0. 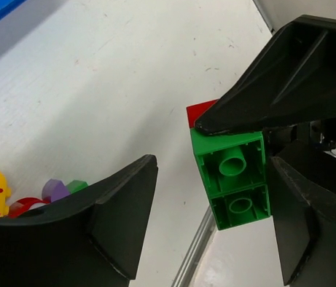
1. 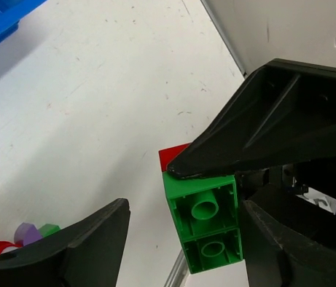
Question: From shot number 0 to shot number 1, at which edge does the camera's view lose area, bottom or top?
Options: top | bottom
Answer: bottom

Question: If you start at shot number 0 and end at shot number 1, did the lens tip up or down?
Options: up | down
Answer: up

